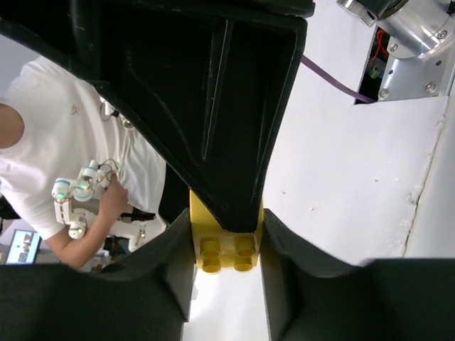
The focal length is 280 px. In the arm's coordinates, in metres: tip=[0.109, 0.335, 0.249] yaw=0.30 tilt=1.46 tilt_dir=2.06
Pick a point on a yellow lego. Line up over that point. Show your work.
Yellow lego: pixel (220, 248)
Spot straight below the gripper: right of the picture
Error right in the picture ≈ 0.008 m (measured in the arm's xy plane; from this camera angle, the point appears left of the landing spot)
Error up in the picture ≈ -0.020 m
Picture right, in the arm's axes = (cos(yaw), sin(yaw)) = (cos(0.30), sin(0.30)) = (0.955, 0.296)
Picture up, in the arm's axes = (-sin(yaw), cos(yaw)) = (-0.296, 0.955)
Move = error right * picture right + error up * picture up = 0.008 * (0.955, 0.296) + (-0.020) * (-0.296, 0.955) = (0.014, -0.017) m
Target = tip + move = (0.109, 0.335) + (0.014, -0.017) = (0.123, 0.318) m
Length of the move = sqrt(0.014^2 + (-0.017)^2) = 0.022 m
Lined up before the move (within 0.02 m)? 0.022 >= 0.02, so no
